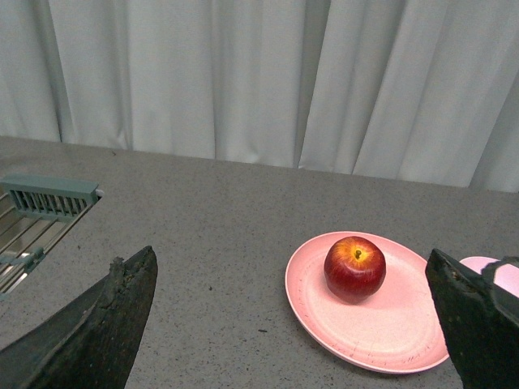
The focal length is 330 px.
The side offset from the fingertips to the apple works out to 10.9 cm to the right.
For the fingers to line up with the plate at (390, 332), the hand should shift 15.5 cm to the right.
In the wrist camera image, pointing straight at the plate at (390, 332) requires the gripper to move down.
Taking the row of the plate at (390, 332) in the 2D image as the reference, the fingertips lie above it.
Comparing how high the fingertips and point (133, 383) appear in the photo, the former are higher.
